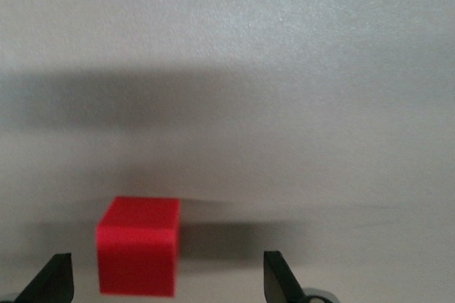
offset fingertips→the red cube seen at column 138, row 247, gripper frame, all three axes
(in centimetres) Roughly is fine.
Answer: 1 cm left, 1 cm up and 2 cm back
